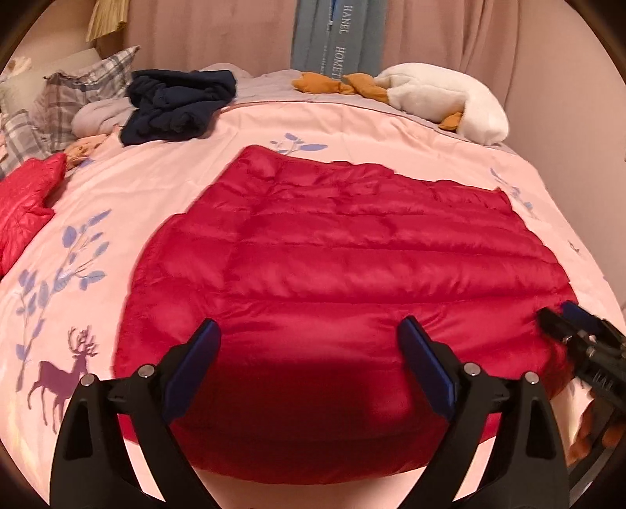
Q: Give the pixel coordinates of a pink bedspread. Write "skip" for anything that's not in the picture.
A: column 176, row 165
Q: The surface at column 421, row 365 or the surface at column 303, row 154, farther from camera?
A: The surface at column 303, row 154.
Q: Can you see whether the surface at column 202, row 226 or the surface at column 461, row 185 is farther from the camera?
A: The surface at column 461, row 185.
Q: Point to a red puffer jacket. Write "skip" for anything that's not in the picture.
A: column 344, row 274
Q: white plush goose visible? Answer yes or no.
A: Yes.
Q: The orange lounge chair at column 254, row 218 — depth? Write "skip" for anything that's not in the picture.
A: skip
